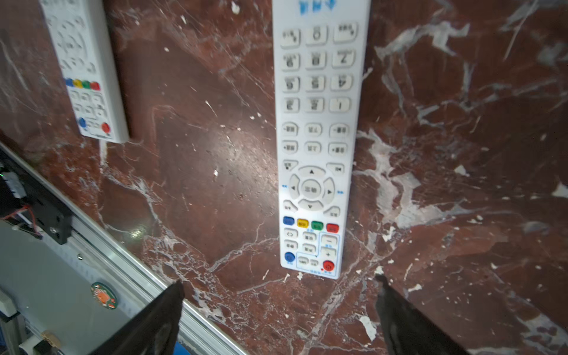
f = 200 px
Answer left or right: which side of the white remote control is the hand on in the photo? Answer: right
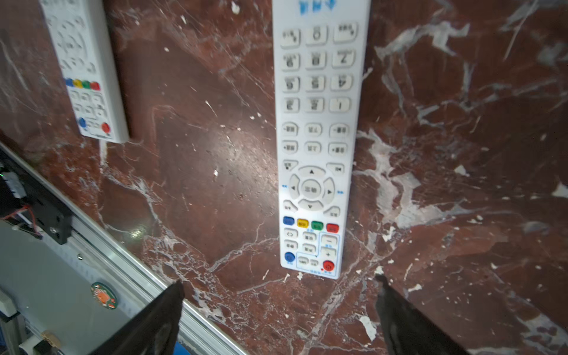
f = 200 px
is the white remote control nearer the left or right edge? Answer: left
